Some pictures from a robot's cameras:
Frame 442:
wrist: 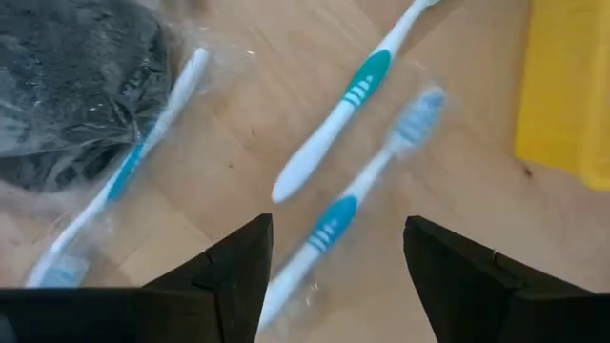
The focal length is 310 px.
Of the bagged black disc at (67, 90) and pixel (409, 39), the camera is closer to the bagged black disc at (67, 90).
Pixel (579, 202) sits 6 inches from the camera.
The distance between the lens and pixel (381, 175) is 6 inches.
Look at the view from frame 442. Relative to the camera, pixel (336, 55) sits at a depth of 6 inches.
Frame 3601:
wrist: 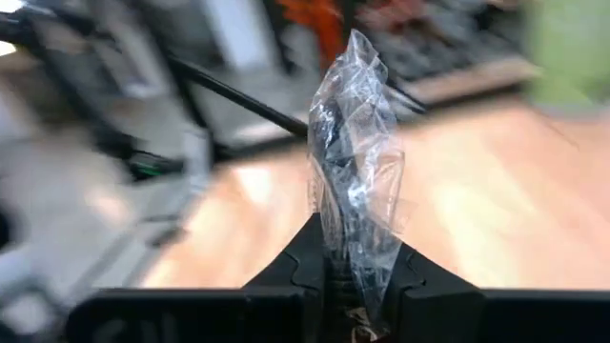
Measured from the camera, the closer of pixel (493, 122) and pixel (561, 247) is pixel (561, 247).
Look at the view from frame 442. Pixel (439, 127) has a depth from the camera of 6 inches.
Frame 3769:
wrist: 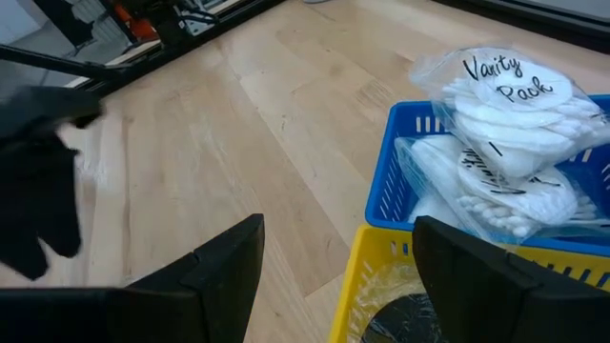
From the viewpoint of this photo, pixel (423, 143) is 8 inches away.
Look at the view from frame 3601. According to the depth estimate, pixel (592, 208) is 12 inches from the camera.
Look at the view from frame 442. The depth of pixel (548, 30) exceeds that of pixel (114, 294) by 4 inches.
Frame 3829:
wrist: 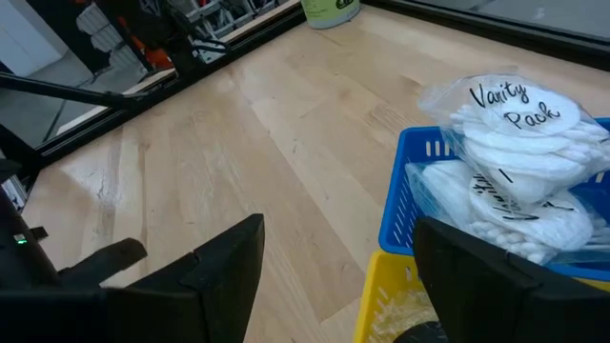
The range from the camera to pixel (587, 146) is 6 inches.
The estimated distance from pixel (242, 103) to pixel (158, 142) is 6 inches.
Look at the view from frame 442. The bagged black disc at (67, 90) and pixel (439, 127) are 7 inches apart.
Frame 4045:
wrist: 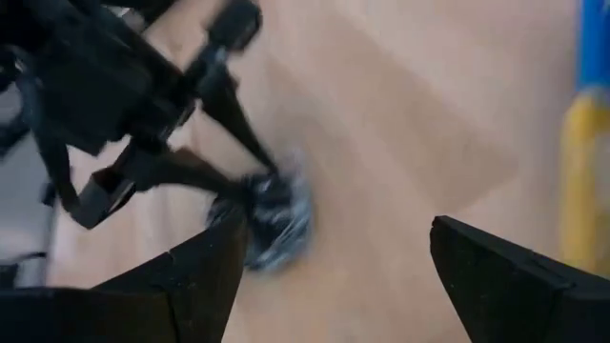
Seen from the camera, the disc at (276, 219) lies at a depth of 9 inches.
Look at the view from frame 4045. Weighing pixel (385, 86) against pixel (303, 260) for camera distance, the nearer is pixel (303, 260).
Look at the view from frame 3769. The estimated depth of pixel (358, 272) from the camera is 7 inches.
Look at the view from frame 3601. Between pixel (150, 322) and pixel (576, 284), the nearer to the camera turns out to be pixel (150, 322).
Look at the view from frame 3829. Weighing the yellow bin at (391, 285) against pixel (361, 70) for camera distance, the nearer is the yellow bin at (391, 285).
